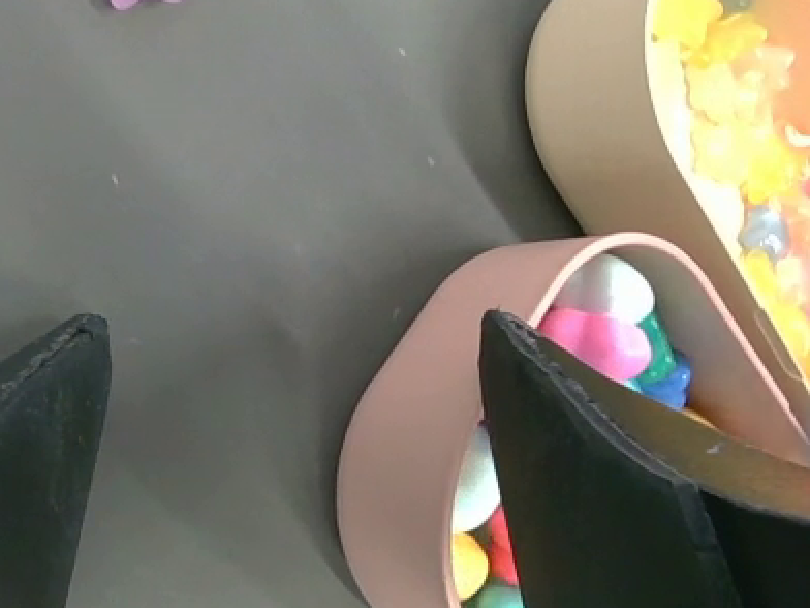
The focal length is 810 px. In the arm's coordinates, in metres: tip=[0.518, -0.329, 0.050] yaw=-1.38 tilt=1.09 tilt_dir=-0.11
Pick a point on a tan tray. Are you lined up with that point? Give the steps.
Tan tray: at (577, 44)
Spot straight below the gripper: (239, 335)
Gap right in the image ≈ 0.079 m
Gap up in the image ≈ 0.070 m
Image right, in the arm's axes = (cos(yaw), sin(yaw)) = (cos(-1.38), sin(-1.38)) = (0.190, -0.982)
Image up, in the arm's axes = (-sin(yaw), cos(yaw)) = (0.982, 0.190)
Move = gap right × image right + gap up × image up = 0.079 × (0.190, -0.982) + 0.070 × (0.982, 0.190) = (0.084, -0.064) m
Target = tip + move = (0.518, -0.329) + (0.084, -0.064) = (0.602, -0.393) m
Distance to move = √(0.084² + (-0.064)²) = 0.106 m
Lined up (within 0.02 m)? 0.106 ≥ 0.02, so no
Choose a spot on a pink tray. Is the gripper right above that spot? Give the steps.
Pink tray: at (412, 437)
Spot straight below the gripper: (239, 335)
Gap right in the image ≈ 0.025 m
Gap up in the image ≈ -0.019 m
Image right, in the arm's axes = (cos(yaw), sin(yaw)) = (cos(-1.38), sin(-1.38)) = (0.190, -0.982)
Image up, in the arm's axes = (-sin(yaw), cos(yaw)) = (0.982, 0.190)
Move = gap right × image right + gap up × image up = 0.025 × (0.190, -0.982) + (-0.019) × (0.982, 0.190) = (-0.014, -0.028) m
Target = tip + move = (0.518, -0.329) + (-0.014, -0.028) = (0.504, -0.357) m
Distance to move = √((-0.014)² + (-0.028)²) = 0.031 m
Lined up (within 0.02 m)? 0.031 ≥ 0.02, so no
